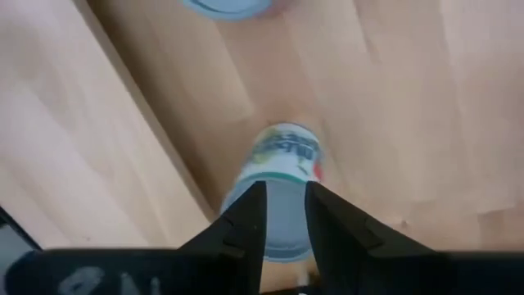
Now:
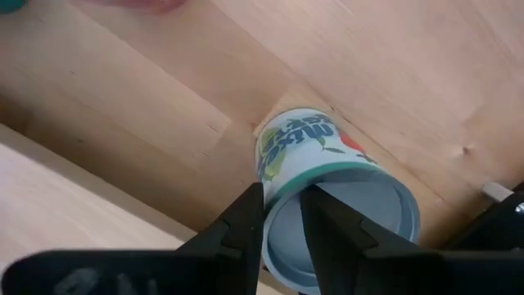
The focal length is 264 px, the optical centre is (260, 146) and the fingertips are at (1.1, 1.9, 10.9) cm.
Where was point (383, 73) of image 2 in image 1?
[374, 137]
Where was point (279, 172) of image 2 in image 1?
[264, 163]
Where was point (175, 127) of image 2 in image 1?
[214, 95]
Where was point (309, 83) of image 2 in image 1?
[321, 113]
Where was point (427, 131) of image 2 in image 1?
[385, 195]
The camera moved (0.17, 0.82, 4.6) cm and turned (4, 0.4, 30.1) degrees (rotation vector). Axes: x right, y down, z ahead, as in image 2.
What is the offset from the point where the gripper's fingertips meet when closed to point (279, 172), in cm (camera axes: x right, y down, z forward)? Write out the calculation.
In image 1: (264, 163)
Lens distortion: small
Without the rotation = (264, 163) rotated by (-4, -0.4, -30.1) degrees = (275, 177)
Shift in y = 177 - 172 = 5 px, too small to triangulate
Depth by eye ≈ 10.1 cm
Right of the camera = (x - centre x) * depth / focal length = (279 - 260) * 10.1 / 264 = 0.7 cm
Down from the camera = (y - centre y) * depth / focal length = (172 - 146) * 10.1 / 264 = 1.0 cm
From the fingertips = (right, down, depth) - fingertips = (0.7, 1.0, 10.1) - (1.1, 1.9, 10.9) = (-0.4, -0.9, -0.8) cm
If I closed now, would that point be between the fingertips? maybe
